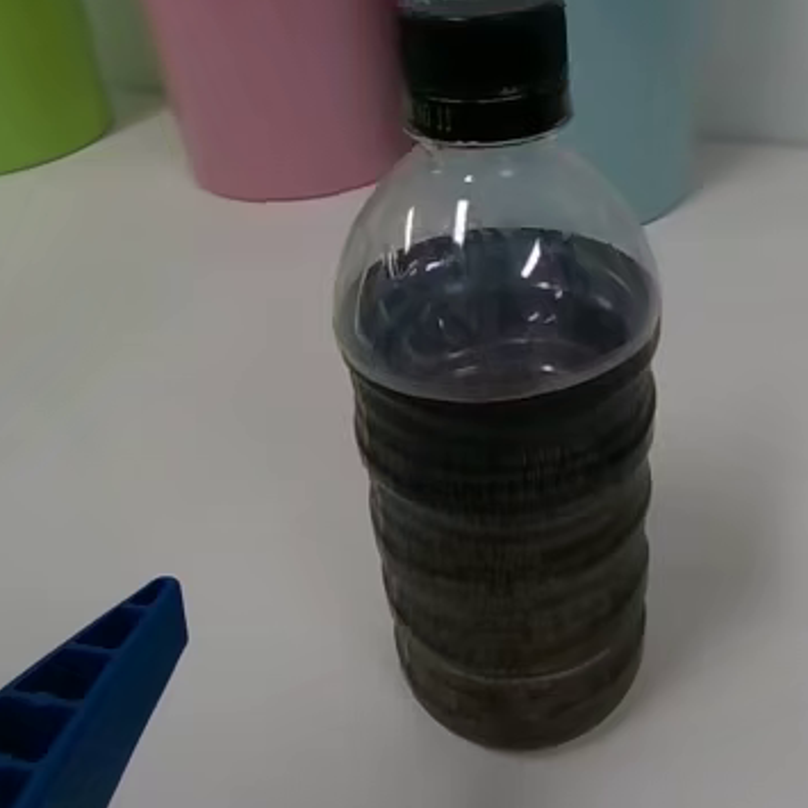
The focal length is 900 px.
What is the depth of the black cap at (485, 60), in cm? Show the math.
True size ≈ 2.8 cm
Opposite edges: (404, 65), (565, 56)
Size in the image = √((565 - 404)² + (65 - 56)²) = 161 px
Distance from the camera = focal length · true size / size in the image = 900 · 2.8 / 161 = 15.7 cm
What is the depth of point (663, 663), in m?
0.250
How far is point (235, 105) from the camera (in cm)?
48.6
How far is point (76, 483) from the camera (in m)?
0.326
